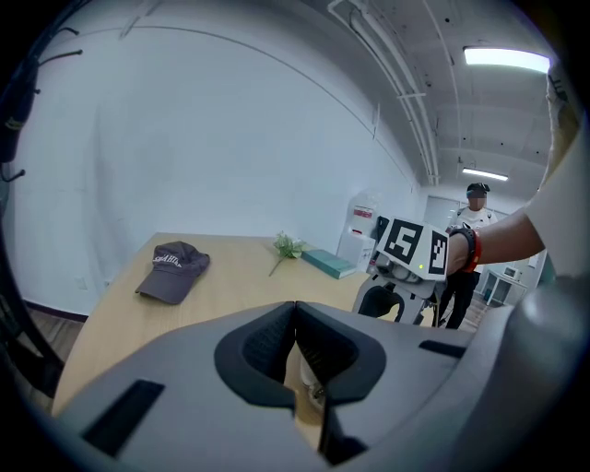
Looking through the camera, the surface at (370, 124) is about 62.4 in away.
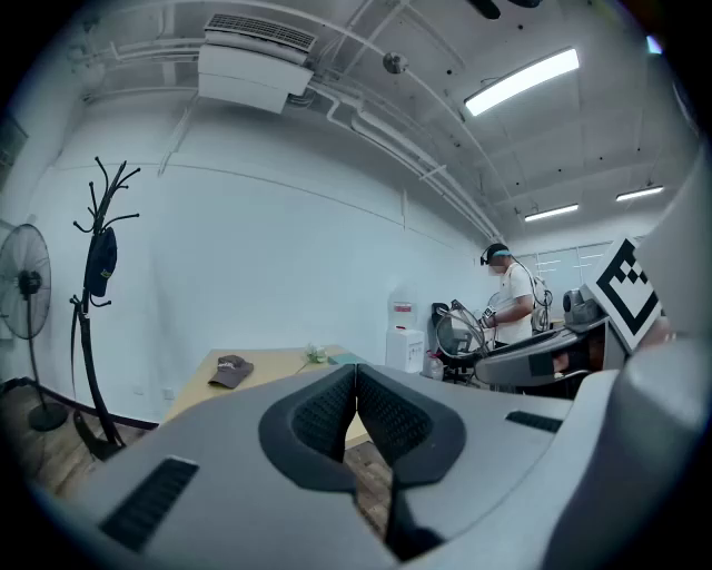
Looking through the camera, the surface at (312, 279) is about 62.1 in away.
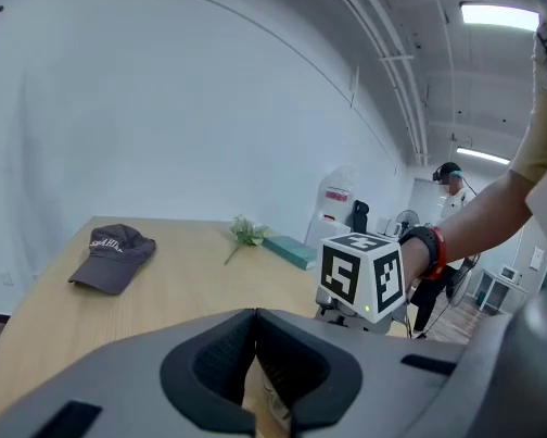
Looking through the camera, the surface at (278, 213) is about 56.6 in away.
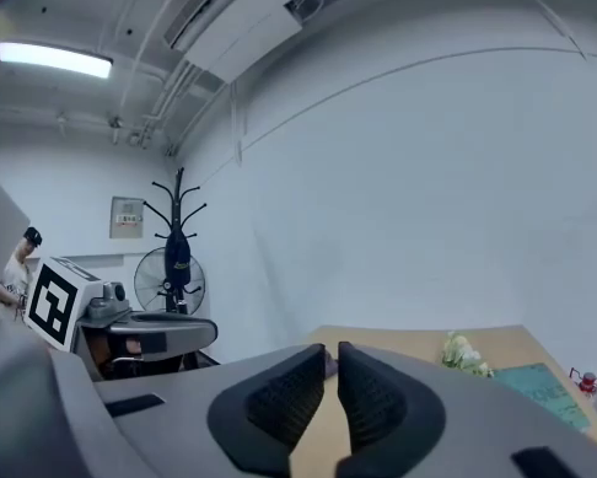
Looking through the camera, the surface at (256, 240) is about 60.6 in away.
